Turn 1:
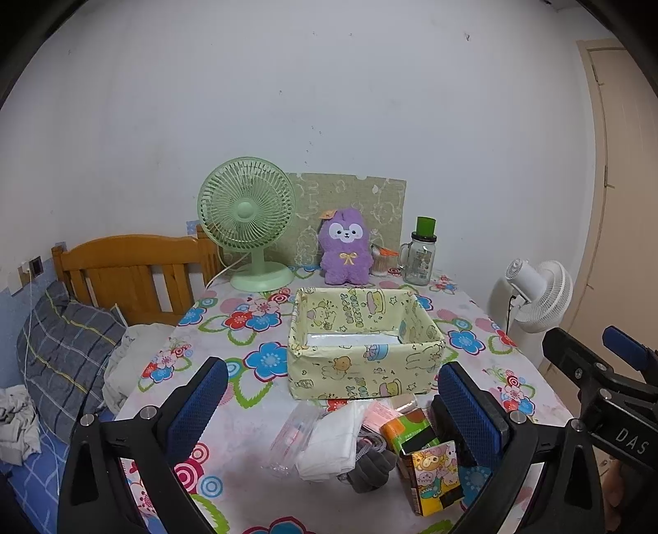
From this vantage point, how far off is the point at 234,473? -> 20.8 cm.
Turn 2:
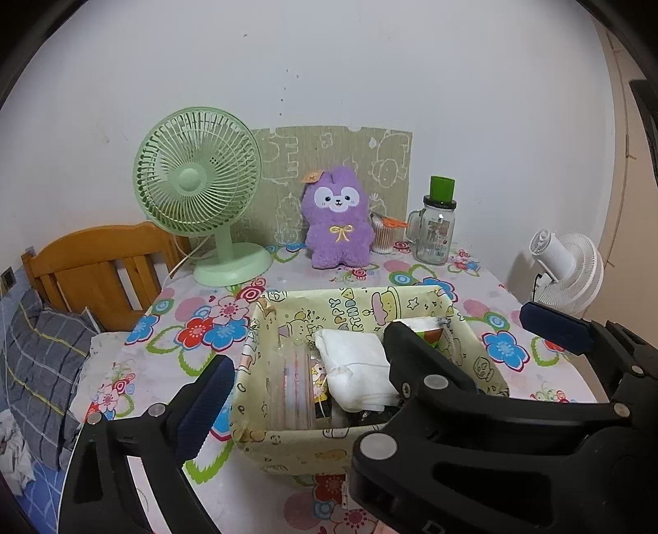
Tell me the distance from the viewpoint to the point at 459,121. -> 47.7 cm.
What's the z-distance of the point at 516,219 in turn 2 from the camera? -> 62.8 cm.
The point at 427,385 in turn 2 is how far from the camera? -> 6.2 cm.
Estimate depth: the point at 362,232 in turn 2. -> 49.1 cm.
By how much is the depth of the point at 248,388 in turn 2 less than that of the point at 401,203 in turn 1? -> 56.6 cm.
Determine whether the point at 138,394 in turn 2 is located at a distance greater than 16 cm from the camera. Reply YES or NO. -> YES.
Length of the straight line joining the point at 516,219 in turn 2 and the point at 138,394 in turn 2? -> 99.0 cm.
